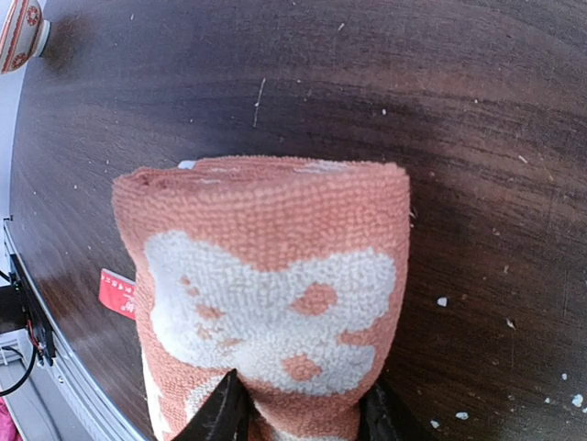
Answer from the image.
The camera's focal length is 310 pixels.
Q: the camera and point (x=323, y=134) more than 5 centimetres apart? Write 1 for yes and 0 for no.
A: 1
Q: What's the straight distance from point (x=565, y=185) over to point (x=371, y=401) (centimetres)?
A: approximately 8.0 centimetres
Q: How far is it from point (x=27, y=188) over to point (x=323, y=134) (centimetres)?
A: approximately 39.2 centimetres
